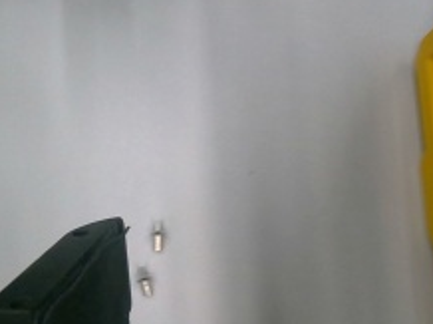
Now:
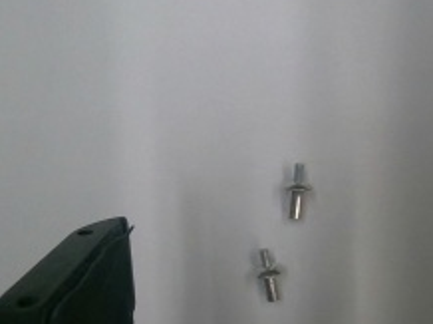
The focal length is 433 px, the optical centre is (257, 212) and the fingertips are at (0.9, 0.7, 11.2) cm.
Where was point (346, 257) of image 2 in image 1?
[188, 271]
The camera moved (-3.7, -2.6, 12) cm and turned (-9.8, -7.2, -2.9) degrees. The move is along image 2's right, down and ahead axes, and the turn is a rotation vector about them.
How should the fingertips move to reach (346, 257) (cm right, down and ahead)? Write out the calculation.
Same point in image 1: (188, 271)
Lens distortion: small
With the camera's turn undone = (188, 271) rotated by (9.8, 7.2, 2.9) degrees = (242, 194)
Shift in x = 242 - 346 = -104 px
Pixels from centre = 242 - 257 = -15 px
Depth = (focal length · move right - pixels from centre · move ahead) / shift = (433 · (-3.7) - (-15) · 12) / (-104) = (-1602.1 - (-180)) / (-104) = -1422.1 / (-104) = 13.7 cm
Right of the camera = (x - centre x) · depth / focal length = (346 - 257) · 13.7 / 433 = 2.8 cm
Down from the camera = (y - centre y) · depth / focal length = (257 - 212) · 13.7 / 433 = 1.4 cm
Offset = (right, down, depth) - fingertips = (2.8, 1.4, 13.7) - (0.9, 0.7, 11.2) = (1.9, 0.7, 2.5) cm
Would closing now pinch that exact spot? no
